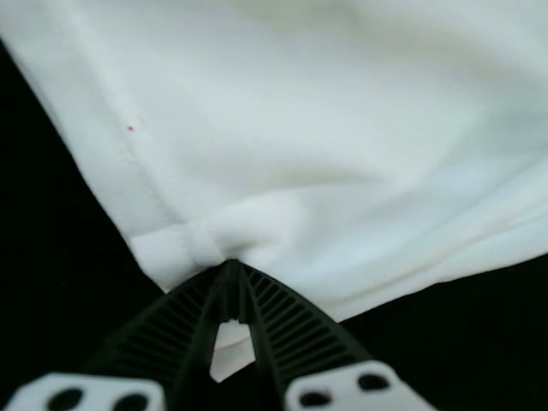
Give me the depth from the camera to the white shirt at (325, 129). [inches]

4.6 in

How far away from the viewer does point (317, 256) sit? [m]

0.162 m

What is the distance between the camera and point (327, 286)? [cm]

16.0 cm

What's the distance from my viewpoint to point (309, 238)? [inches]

6.3 in

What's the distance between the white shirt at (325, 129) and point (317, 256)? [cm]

6.3 cm

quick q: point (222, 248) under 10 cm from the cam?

nope

